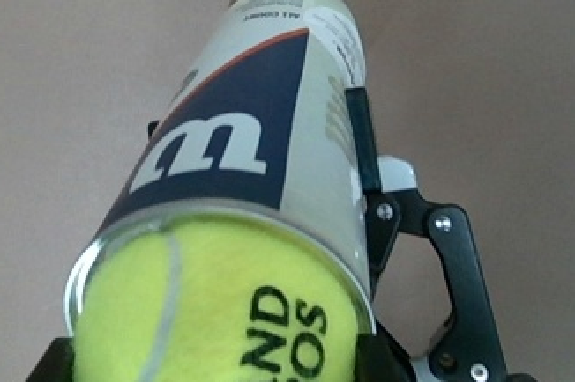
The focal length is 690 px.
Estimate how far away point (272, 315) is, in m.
0.13
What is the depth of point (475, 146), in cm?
36.4
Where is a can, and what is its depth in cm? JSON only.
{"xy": [253, 138], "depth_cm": 16.5}
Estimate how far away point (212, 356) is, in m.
0.13
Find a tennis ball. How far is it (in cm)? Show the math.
Position in the image: (217, 324)
Edges: (74, 375), (351, 375)
Size in pixels = 351 − 74 = 277 px
Actual size ≈ 5.6 cm
Depth = focal length × actual size ÷ size in pixels = 690 × 5.6 ÷ 277 = 13.9 cm
